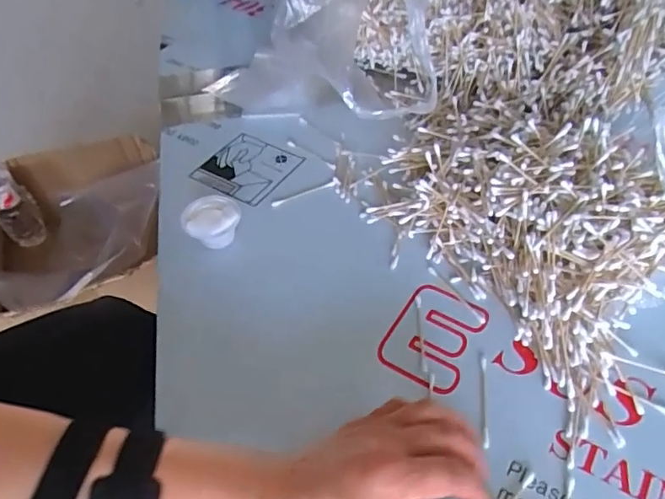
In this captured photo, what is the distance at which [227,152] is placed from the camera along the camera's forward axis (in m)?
0.61

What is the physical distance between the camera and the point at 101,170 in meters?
1.15

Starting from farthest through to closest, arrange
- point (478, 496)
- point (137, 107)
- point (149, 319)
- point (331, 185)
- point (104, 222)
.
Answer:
point (137, 107) > point (104, 222) > point (331, 185) > point (149, 319) > point (478, 496)

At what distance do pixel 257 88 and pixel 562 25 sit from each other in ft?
1.21

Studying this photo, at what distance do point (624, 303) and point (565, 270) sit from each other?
5.0 centimetres

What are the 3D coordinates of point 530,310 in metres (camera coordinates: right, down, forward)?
(0.156, 0.048, 0.406)

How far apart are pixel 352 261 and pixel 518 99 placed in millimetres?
263

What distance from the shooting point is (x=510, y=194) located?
444 millimetres

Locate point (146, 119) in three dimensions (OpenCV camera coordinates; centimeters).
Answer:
(-48.3, -33.9, 140.2)

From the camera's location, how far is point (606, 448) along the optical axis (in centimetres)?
36.6

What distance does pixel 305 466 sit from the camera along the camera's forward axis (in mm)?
306

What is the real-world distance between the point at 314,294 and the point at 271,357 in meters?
0.10

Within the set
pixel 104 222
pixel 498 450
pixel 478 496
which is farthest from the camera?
pixel 104 222

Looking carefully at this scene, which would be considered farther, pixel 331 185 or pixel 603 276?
pixel 331 185

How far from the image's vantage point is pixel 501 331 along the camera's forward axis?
430mm

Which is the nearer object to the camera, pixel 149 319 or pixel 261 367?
pixel 149 319

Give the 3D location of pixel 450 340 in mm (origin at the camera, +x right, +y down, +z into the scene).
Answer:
(98, 76, 432)

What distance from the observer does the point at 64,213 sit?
3.702ft

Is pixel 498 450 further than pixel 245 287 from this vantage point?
No

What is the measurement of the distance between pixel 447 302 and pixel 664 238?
0.18m

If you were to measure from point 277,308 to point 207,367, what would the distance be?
0.383 ft

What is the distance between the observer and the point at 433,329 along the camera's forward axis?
0.44 metres

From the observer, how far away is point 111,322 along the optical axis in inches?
17.76
